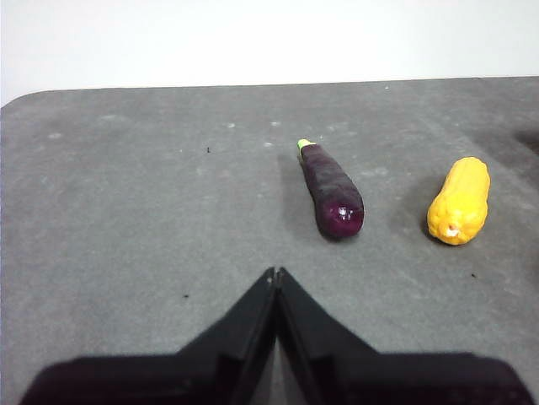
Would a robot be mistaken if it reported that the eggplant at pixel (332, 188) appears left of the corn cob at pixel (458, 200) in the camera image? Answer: No
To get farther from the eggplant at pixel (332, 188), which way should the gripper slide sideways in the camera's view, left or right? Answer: Left
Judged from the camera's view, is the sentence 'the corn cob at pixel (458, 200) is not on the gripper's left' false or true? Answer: True
